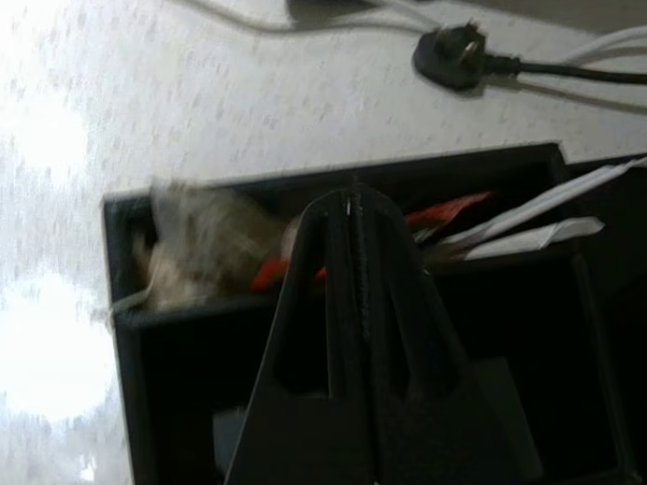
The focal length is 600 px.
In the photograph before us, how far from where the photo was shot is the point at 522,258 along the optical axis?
20.1 cm

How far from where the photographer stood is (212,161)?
0.31 metres

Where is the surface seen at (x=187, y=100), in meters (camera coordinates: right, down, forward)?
(-0.072, -0.075, 0.316)

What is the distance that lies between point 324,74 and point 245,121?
0.06 metres

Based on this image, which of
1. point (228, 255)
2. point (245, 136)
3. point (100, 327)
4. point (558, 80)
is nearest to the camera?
point (228, 255)

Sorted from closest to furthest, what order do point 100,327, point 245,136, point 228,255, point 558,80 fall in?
1. point 228,255
2. point 100,327
3. point 245,136
4. point 558,80

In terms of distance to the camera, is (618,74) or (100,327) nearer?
(100,327)

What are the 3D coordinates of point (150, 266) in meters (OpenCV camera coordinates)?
(-0.054, 0.008, 0.187)

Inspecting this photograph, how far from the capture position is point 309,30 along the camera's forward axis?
0.35 metres

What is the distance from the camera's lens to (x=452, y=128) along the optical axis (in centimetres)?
33.8

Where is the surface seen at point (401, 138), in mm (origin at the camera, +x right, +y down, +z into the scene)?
(42, -57, 331)

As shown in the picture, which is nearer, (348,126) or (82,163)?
(82,163)

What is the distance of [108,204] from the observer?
18.6 cm

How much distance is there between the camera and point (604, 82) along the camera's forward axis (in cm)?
34.6

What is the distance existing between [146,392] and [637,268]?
0.828ft

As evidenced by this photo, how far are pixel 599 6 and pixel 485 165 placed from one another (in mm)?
245

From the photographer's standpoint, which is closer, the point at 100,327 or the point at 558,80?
the point at 100,327

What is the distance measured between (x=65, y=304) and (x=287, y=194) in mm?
122

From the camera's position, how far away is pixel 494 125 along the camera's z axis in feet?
1.13

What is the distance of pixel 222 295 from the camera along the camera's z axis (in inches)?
7.14

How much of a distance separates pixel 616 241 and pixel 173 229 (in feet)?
0.78

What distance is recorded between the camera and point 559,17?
38.0cm

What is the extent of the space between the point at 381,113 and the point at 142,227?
0.18 m
